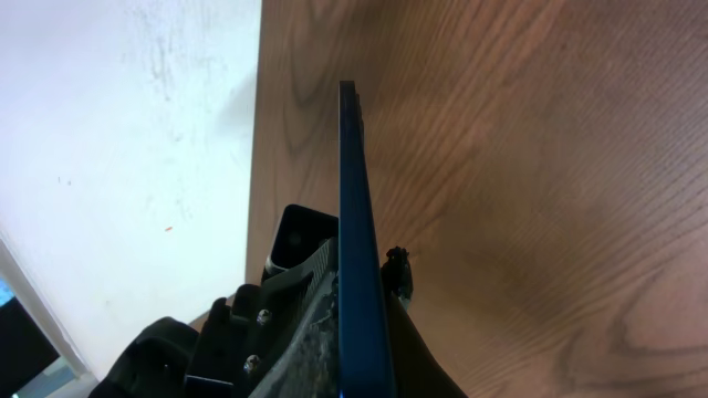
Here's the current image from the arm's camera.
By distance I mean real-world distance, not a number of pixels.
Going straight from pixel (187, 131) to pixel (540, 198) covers 461 mm.
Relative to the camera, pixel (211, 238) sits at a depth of 712 mm.
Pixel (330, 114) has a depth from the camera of 483 mm.
